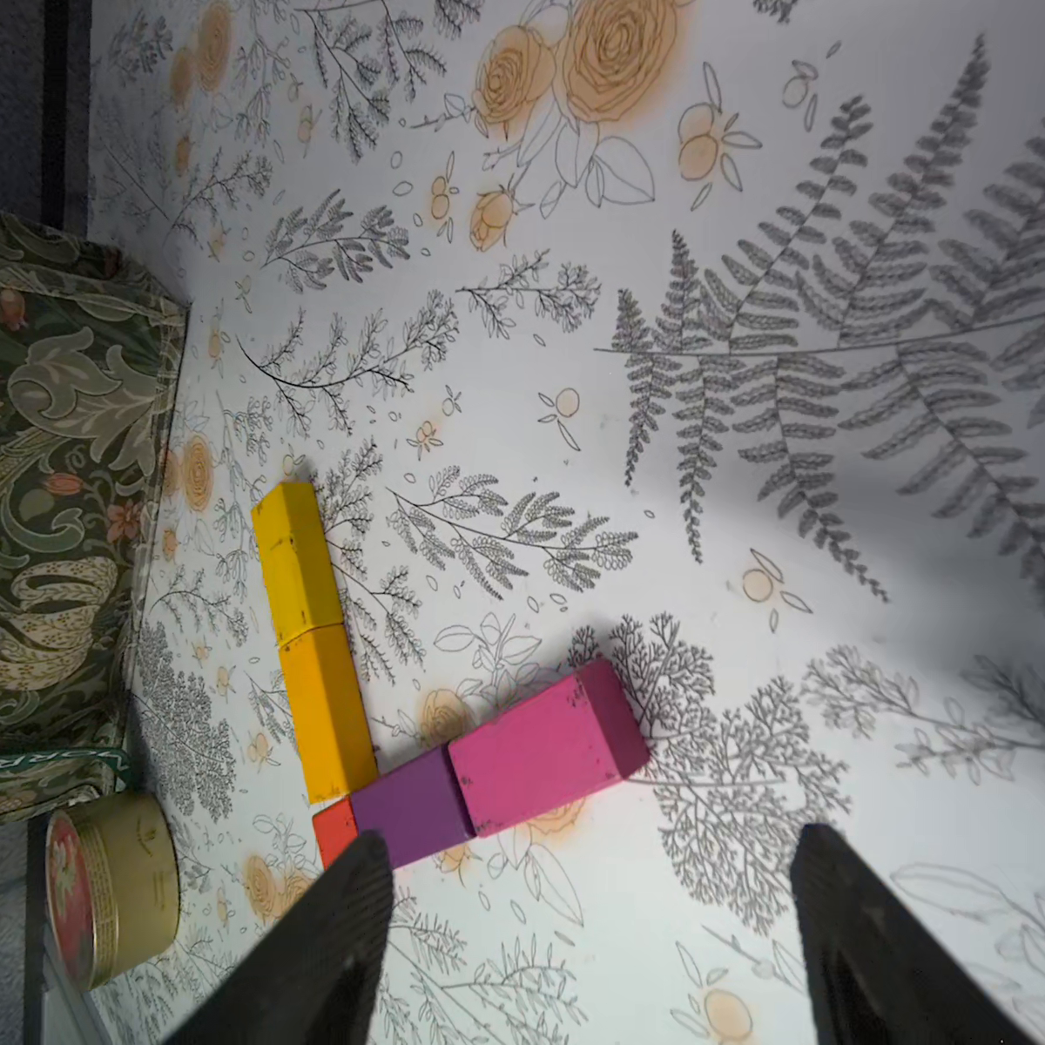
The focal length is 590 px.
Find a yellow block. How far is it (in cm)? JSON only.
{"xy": [333, 734], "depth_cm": 22.4}
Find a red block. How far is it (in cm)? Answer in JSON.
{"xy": [333, 821], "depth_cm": 22.5}
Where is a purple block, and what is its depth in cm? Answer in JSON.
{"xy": [408, 803], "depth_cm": 19.9}
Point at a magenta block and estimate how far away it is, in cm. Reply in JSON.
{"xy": [565, 742], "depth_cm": 15.7}
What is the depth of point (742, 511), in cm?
14.2
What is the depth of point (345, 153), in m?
0.23
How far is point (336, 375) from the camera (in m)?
0.24
